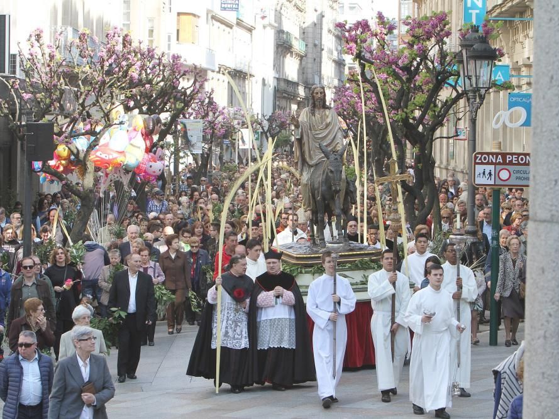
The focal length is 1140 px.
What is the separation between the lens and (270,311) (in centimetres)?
1192

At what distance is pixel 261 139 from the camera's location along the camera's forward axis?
67880 millimetres

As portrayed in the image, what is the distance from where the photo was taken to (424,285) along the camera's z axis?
12.0 m

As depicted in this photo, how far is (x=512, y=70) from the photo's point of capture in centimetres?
3603

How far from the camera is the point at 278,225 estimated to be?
67.6 feet

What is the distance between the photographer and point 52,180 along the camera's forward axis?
27022 millimetres

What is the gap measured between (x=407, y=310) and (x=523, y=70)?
985 inches

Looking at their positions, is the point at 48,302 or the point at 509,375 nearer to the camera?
the point at 509,375

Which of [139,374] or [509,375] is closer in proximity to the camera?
[509,375]

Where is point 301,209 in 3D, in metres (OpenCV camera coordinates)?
(0.39, 0.00, 20.44)

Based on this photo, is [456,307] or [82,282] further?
[82,282]

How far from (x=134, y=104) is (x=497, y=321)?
20.3m

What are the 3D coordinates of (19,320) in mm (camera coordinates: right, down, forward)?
(-2464, 1056, 10838)

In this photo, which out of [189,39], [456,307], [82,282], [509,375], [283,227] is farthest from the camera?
[189,39]

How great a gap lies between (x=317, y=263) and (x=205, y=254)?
3.69 metres

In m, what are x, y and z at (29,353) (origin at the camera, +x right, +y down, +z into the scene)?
(-1.82, 1.05, 8.32)

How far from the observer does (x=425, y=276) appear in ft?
41.0

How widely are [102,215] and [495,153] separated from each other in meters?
10.9

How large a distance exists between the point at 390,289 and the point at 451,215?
317 inches

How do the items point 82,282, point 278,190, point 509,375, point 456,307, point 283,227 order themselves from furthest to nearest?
point 278,190, point 283,227, point 82,282, point 456,307, point 509,375

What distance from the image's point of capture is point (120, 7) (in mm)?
45026

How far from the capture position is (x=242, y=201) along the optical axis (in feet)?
80.2

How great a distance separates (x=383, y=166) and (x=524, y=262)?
17.5m
